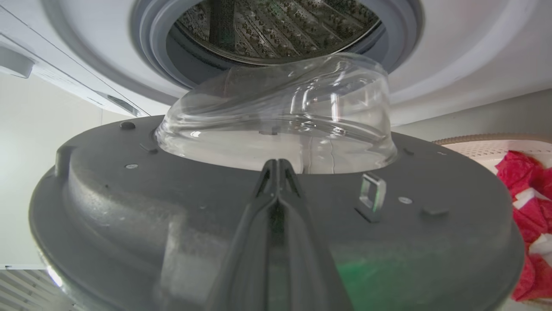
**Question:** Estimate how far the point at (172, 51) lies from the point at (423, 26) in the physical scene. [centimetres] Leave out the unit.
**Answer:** 31.1

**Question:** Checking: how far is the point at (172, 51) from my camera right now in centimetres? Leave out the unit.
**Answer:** 29.8

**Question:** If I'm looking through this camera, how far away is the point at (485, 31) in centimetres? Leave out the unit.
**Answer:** 20.1

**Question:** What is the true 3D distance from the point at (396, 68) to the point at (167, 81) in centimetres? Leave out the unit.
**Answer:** 36.3

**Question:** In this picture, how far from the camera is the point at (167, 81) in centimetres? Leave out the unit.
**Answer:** 36.3

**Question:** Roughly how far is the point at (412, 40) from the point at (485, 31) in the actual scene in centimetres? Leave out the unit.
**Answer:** 6.6

